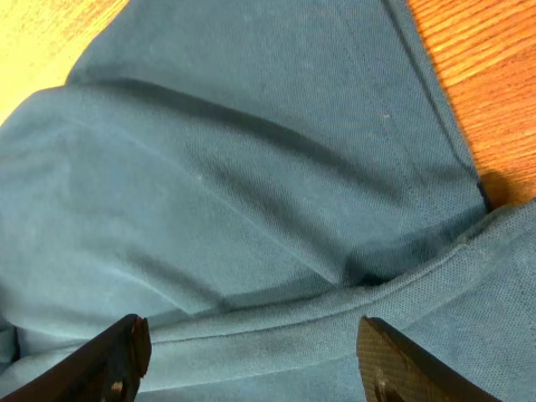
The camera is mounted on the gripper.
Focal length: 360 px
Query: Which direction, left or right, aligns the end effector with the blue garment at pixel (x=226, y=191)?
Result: left
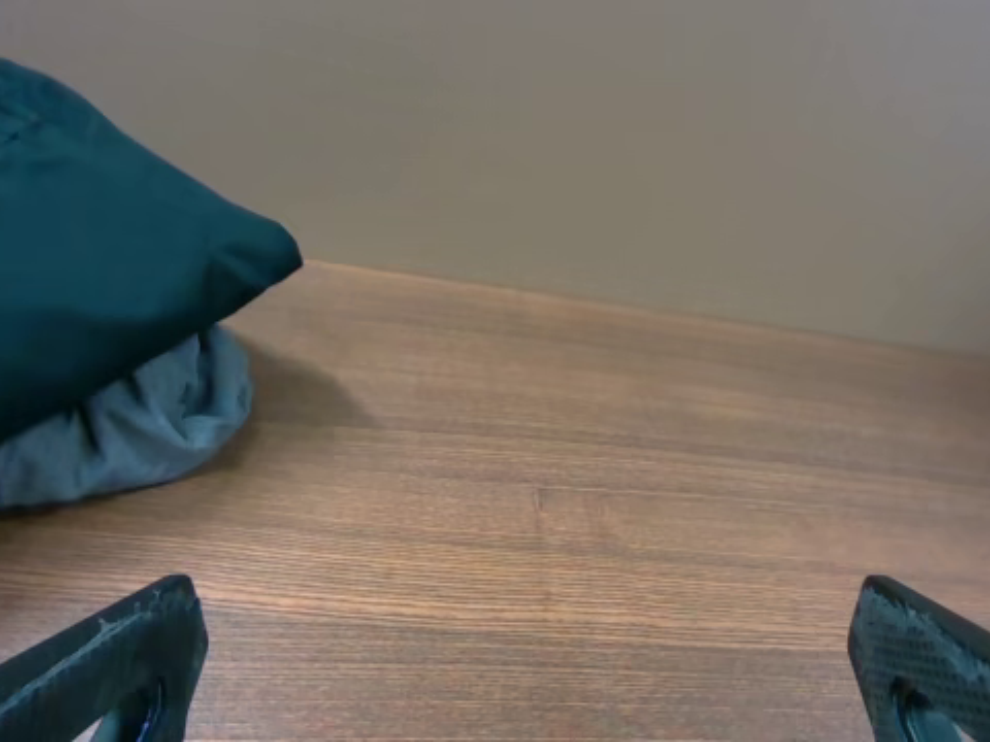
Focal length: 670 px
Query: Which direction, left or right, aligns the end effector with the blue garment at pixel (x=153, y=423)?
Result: left
